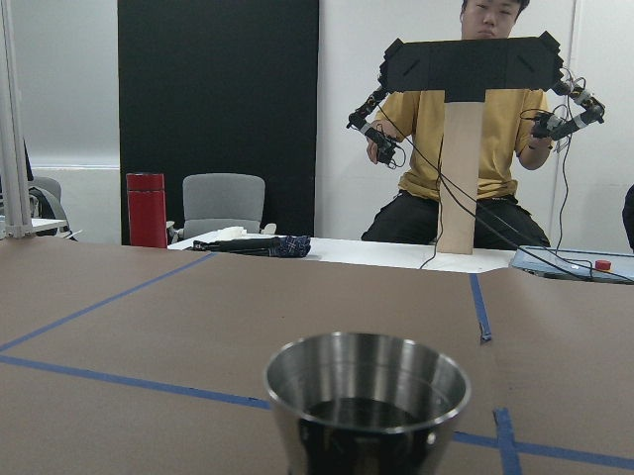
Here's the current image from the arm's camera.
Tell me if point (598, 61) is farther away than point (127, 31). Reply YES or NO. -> NO
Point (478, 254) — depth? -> It's about 1.24 m away.
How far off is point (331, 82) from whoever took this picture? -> Around 2.48 m.
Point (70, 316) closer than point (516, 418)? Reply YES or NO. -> NO
